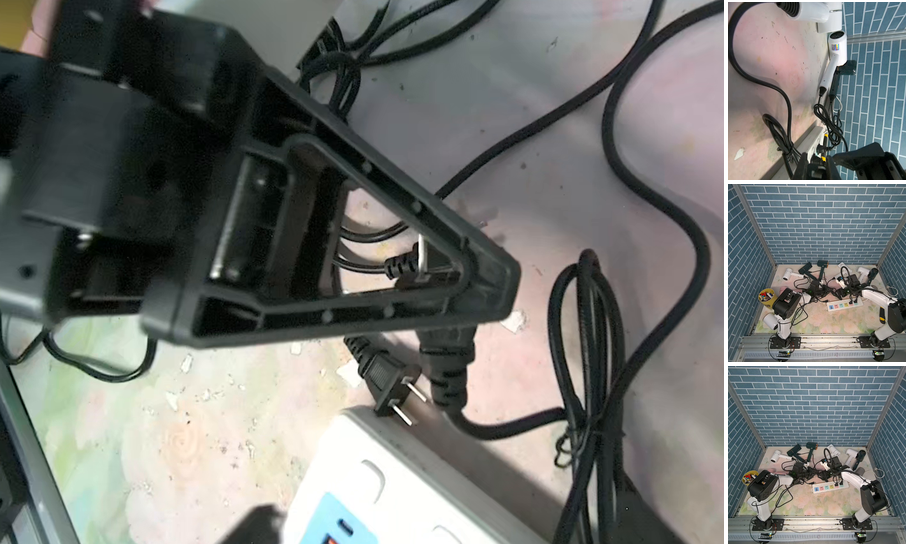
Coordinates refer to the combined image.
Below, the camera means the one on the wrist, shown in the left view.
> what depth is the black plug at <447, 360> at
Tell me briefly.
From the lens, the black plug at <447, 360> is about 13.8 cm away.
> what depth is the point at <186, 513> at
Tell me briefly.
From the lens, the point at <186, 513> is about 28.6 cm away.
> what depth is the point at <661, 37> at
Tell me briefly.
From the lens, the point at <661, 37> is about 17.9 cm away.
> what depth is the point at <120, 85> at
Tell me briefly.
From the lens, the point at <120, 85> is about 9.9 cm away.
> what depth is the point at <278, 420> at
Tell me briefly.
From the lens, the point at <278, 420> is about 26.1 cm away.
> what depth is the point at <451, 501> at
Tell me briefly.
From the lens, the point at <451, 501> is about 17.0 cm away.
